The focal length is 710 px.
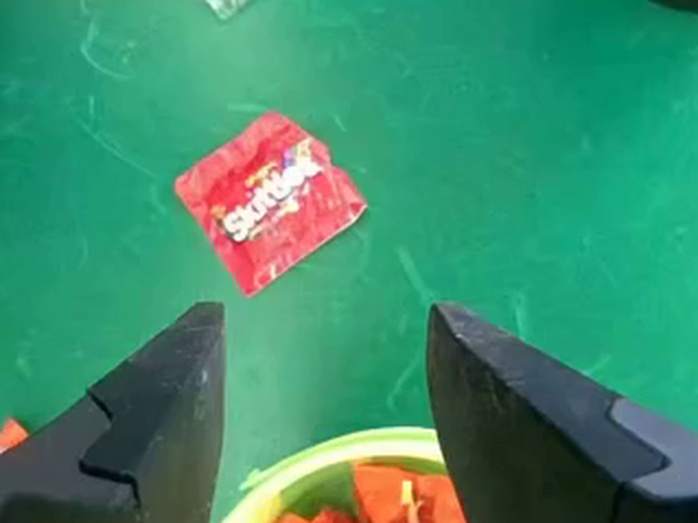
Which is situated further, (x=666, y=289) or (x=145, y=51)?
(x=145, y=51)

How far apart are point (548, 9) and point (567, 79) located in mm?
42

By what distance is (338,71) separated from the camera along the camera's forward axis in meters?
0.39

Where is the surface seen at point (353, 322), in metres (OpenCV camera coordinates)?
(0.001, 0.031, 0.367)

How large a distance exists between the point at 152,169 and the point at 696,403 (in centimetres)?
29.7

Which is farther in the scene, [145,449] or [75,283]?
[75,283]

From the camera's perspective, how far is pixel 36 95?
0.40 metres

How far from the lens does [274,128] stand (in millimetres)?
375

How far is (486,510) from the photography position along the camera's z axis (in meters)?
0.09

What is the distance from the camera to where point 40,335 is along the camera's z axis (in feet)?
1.22

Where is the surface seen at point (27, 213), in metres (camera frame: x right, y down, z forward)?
(-0.182, -0.027, 0.384)

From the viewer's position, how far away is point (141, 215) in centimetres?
38.1

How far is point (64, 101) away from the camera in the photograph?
396 millimetres

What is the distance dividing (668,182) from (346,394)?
194mm

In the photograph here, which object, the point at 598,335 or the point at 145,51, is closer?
the point at 598,335

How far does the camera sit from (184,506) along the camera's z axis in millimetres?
77

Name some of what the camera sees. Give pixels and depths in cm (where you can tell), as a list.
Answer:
- lime-green bowl [324,489]
- red packet [270,200]: 37.0 cm

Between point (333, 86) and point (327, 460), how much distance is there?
22.0 cm
